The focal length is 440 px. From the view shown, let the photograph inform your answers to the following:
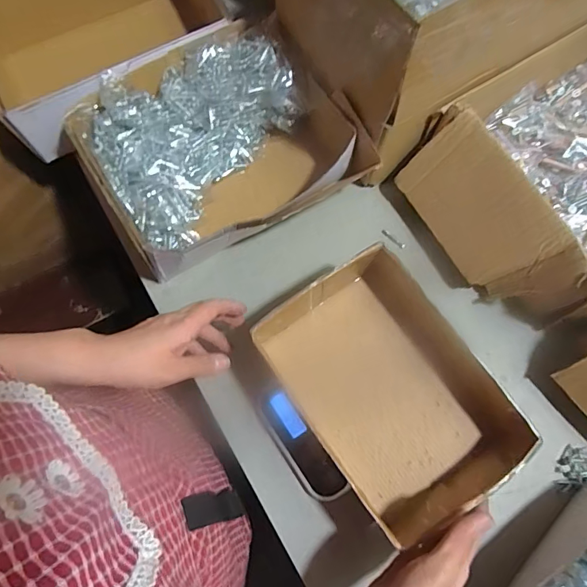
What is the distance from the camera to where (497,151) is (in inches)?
19.09

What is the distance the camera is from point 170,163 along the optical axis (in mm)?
536

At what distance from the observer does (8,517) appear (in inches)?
8.05

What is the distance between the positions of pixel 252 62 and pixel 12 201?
0.441 meters

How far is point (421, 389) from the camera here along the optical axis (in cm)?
49.1

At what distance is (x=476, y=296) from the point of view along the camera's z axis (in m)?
0.560

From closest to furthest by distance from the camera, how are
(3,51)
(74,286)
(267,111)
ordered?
(267,111), (3,51), (74,286)

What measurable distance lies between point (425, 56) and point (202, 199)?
1.003 ft

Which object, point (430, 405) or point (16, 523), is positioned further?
point (430, 405)

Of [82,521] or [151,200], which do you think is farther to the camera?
[151,200]

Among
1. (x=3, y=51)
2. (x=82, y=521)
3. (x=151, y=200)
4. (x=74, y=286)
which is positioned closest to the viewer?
(x=82, y=521)

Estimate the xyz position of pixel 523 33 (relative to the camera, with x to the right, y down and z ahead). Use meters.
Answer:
(0.241, -0.271, 0.475)

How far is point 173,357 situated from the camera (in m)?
0.388

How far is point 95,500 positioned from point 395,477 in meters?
0.315

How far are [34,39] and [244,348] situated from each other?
1.846 feet

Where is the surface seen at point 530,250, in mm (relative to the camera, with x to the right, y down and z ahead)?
(255, -45, 479)

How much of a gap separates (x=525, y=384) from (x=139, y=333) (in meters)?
0.445

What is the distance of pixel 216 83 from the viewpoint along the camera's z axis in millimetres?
540

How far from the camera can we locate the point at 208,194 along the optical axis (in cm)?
58.3

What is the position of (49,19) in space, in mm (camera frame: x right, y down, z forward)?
(-347, -388, 632)

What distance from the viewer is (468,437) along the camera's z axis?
0.471 metres

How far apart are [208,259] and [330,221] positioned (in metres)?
0.169

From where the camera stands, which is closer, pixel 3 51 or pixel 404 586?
pixel 404 586
